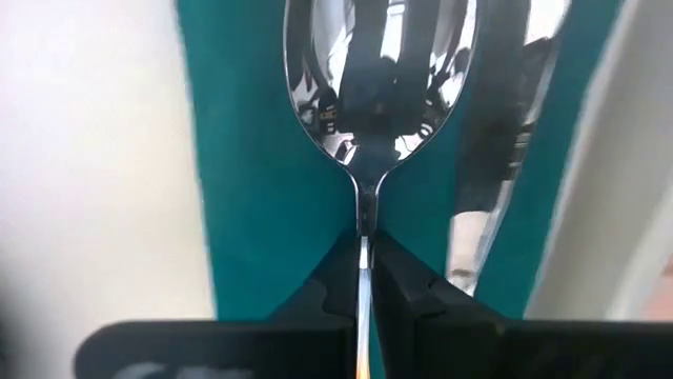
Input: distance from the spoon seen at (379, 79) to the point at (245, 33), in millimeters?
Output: 39
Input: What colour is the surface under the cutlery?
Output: Teal green
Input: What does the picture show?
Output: A close-up of a shiny metal spoon beside another piece of metal cutlery on a teal surface with pale sides, with dark gripper jaws at the bottom.
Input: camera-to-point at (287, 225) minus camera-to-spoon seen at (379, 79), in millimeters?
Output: 28
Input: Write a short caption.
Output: Gripper reaching for a spoon
